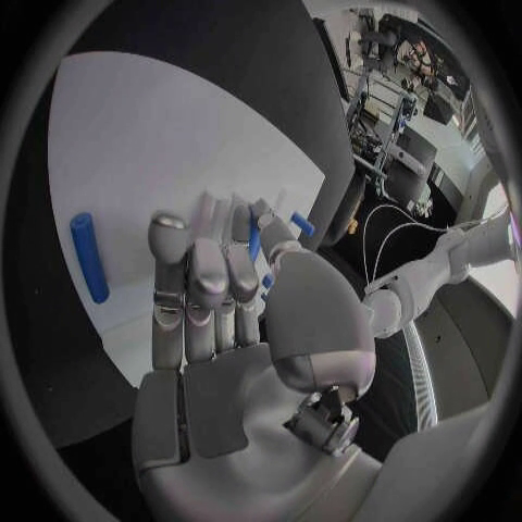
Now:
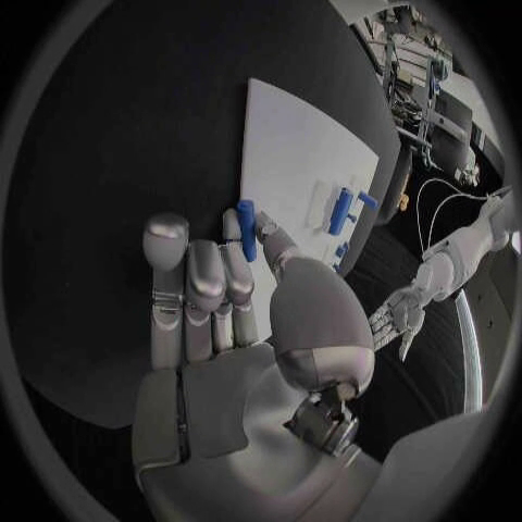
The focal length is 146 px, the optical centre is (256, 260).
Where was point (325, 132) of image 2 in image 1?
[221, 116]
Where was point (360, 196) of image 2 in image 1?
[294, 219]
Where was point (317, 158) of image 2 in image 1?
[201, 156]
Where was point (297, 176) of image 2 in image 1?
[159, 186]
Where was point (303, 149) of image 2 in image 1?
[169, 142]
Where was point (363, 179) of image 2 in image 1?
[301, 198]
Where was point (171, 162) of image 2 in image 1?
moved
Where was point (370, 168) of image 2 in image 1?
[312, 185]
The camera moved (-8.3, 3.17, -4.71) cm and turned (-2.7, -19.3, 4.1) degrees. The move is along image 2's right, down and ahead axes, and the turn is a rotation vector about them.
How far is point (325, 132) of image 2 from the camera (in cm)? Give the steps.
In image 1: (221, 116)
Lens distortion: too large to triangulate
Estimated depth: about 13.4 cm
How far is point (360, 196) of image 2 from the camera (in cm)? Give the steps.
In image 1: (294, 219)
Lens distortion: too large to triangulate
Estimated depth: about 25.5 cm
